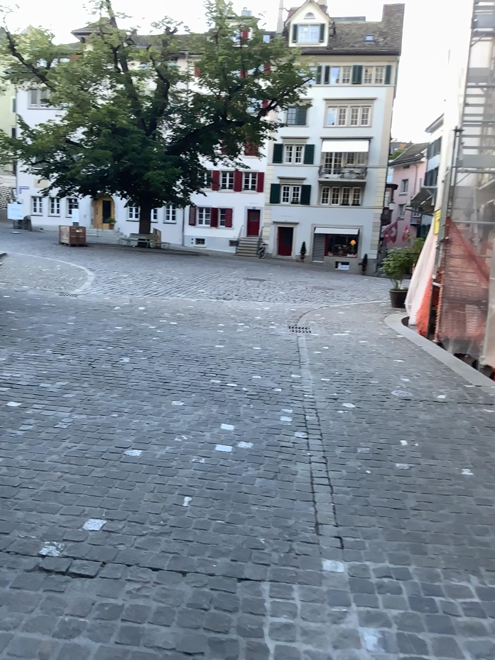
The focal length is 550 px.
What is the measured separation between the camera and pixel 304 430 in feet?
13.0

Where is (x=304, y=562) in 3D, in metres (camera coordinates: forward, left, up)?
(2.33, -0.25, -1.02)

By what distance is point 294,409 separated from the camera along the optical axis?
439 centimetres

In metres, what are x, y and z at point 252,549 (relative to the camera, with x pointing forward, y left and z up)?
(2.39, -0.03, -0.99)

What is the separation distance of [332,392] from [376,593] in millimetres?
2845

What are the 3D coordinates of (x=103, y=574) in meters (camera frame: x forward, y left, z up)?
(2.11, 0.55, -0.97)

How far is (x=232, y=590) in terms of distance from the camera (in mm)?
2100

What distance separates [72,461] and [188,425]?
3.12 feet

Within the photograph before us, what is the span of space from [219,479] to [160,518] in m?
0.55

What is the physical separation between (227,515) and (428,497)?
3.69 feet

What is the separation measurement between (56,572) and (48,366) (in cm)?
311

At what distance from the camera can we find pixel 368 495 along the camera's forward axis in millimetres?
2986

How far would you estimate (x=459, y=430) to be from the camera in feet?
13.3

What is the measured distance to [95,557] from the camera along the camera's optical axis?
2.22 m

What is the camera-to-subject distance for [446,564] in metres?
2.35

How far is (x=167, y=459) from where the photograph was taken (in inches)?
129

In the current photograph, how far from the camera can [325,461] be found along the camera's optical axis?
135 inches
